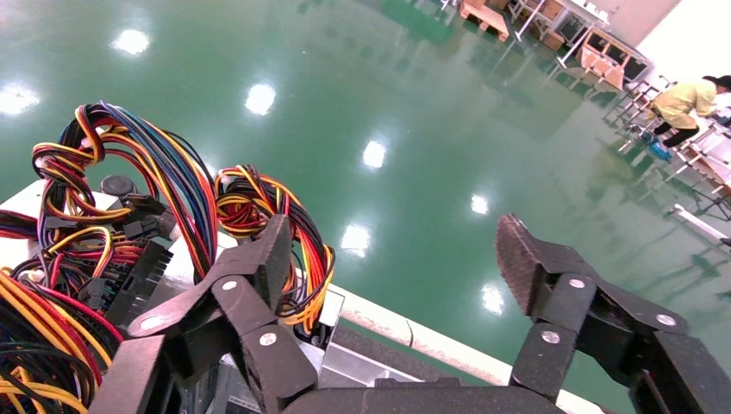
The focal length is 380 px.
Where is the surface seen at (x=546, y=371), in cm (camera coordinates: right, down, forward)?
(3.7, 3.3, 7.7)

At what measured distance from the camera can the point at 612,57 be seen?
531.4cm

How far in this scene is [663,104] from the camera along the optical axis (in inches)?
152.18

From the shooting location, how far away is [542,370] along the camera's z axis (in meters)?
0.08

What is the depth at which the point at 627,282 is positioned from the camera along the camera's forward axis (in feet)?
7.54

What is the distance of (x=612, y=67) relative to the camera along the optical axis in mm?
5265

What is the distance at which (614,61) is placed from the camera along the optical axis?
5.29m

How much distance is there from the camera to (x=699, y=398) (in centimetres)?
7.4

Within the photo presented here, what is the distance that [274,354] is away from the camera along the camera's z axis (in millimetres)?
80

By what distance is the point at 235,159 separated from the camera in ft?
5.50
